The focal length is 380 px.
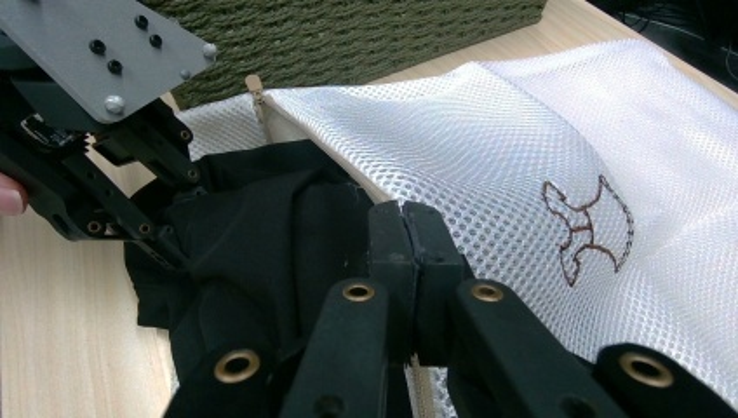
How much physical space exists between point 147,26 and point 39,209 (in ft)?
0.32

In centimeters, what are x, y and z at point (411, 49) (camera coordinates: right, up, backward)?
(3.9, 14.5, -34.5)

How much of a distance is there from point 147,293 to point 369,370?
215 mm

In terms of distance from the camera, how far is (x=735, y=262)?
0.25 meters

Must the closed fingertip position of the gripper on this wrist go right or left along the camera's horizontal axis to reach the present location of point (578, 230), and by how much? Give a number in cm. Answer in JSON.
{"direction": "right", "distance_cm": 10.2}

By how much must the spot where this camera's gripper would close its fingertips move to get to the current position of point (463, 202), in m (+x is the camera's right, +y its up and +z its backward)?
(0.033, 0.009, -0.053)

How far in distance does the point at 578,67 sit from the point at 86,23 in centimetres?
38.6

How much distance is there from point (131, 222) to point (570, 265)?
0.715ft

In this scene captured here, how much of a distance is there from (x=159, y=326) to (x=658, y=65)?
466mm

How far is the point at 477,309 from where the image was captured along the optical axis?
6.6 cm

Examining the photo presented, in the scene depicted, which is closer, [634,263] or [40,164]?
[40,164]

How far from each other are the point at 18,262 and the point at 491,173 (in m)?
0.31

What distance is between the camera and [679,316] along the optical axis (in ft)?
0.74

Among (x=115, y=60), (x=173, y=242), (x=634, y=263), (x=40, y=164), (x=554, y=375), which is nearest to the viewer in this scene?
(x=554, y=375)

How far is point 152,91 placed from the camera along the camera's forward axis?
0.14 m

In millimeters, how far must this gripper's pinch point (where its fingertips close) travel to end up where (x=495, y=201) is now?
79

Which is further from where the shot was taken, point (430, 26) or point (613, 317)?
point (430, 26)

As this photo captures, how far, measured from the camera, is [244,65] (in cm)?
27.3

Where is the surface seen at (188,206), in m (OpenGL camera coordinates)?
(-0.099, 0.001, -0.208)

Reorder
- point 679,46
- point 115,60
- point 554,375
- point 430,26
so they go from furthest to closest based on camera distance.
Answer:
point 679,46 > point 430,26 > point 115,60 > point 554,375

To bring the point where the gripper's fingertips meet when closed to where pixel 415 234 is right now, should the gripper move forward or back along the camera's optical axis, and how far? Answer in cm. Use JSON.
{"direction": "back", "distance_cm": 2.0}

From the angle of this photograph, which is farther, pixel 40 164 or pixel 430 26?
pixel 430 26

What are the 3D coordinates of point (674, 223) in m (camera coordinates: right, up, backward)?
(0.216, -0.011, -0.265)

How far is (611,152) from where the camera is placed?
30.4 cm

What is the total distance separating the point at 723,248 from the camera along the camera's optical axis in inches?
9.97

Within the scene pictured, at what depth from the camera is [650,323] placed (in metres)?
0.22

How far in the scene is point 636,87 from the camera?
0.34 metres
